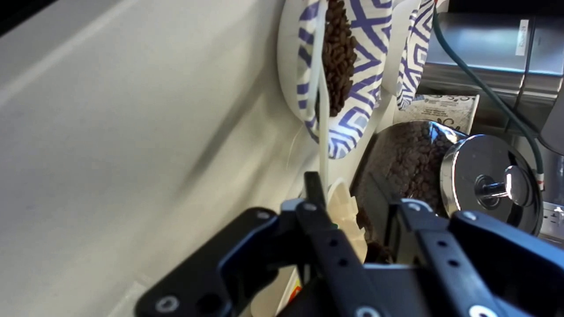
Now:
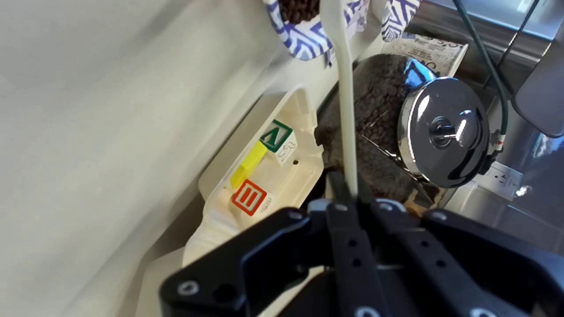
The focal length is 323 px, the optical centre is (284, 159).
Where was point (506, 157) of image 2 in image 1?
[550, 194]
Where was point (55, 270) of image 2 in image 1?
out of view
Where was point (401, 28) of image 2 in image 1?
[411, 94]
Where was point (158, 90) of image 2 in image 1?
[205, 228]
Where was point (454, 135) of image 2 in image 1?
[504, 194]
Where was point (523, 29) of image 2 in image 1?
[529, 70]
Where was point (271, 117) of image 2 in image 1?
hidden
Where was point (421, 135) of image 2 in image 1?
[467, 198]
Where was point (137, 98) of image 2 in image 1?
[186, 243]
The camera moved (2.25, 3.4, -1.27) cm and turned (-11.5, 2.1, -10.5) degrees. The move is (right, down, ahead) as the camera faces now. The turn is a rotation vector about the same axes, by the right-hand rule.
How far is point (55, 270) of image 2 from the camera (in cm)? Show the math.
Match in image 1: out of view, so can't triangulate
Depth: about 19.8 cm
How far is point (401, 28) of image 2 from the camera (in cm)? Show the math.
Match in image 1: (411, 94)
Lens distortion: small
Without the rotation = (411, 94) rotated by (11.5, -2.1, 10.5) degrees = (420, 50)
Disparity in y = 50 - 28 = 22 px
Pixels from centre = 50 - 159 = -109 px
Depth = (focal length * move down - pixels from centre * move ahead) / disparity = (323 * 3.4 - (-109) * (-1.27)) / 22 = (1098.2 - 138.43) / 22 = 959.77 / 22 = 43.6 cm
